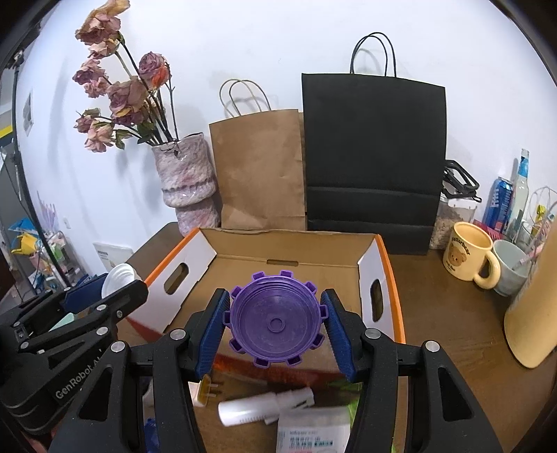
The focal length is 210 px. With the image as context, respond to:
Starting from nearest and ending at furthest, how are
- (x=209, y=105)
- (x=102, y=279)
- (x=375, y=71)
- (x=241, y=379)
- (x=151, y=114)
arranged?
(x=102, y=279) → (x=241, y=379) → (x=375, y=71) → (x=151, y=114) → (x=209, y=105)

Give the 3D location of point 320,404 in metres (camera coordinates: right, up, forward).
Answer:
(0.047, -0.177, 0.172)

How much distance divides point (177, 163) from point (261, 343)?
40.0 cm

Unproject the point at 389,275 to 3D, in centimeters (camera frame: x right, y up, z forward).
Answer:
(13.9, -4.7, 23.3)

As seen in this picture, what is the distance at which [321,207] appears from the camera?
14.61 inches

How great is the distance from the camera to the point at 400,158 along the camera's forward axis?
0.290m

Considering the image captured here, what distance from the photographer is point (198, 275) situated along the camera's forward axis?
36.0cm

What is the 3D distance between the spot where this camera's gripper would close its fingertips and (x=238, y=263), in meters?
0.274

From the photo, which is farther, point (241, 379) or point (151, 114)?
point (151, 114)

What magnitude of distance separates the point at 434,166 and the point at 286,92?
0.317 m

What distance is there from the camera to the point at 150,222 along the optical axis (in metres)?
0.664

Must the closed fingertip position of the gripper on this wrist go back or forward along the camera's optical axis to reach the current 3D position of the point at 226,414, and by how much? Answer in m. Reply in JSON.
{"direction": "forward", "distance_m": 0.021}

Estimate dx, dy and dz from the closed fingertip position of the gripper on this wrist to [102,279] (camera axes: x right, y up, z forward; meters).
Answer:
(-0.150, 0.000, 0.008)

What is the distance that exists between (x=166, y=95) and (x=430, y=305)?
718 mm

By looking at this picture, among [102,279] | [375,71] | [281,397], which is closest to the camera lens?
[102,279]

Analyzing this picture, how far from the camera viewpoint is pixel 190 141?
38.1cm

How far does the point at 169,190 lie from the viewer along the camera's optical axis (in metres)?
0.411

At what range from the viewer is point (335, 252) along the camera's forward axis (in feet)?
1.139

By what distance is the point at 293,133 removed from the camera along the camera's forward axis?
36.5 centimetres

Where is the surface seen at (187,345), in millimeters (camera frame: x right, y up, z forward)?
(-34, -42, 69)

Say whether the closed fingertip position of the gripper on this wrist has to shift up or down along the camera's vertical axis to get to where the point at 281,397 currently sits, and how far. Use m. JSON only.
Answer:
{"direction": "down", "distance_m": 0.121}

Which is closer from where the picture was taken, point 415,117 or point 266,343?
point 266,343

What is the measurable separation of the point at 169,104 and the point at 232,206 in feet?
1.078

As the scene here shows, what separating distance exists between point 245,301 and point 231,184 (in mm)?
385

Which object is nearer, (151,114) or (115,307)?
(115,307)

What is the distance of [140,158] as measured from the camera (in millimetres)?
534

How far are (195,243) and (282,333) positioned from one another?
0.313 metres
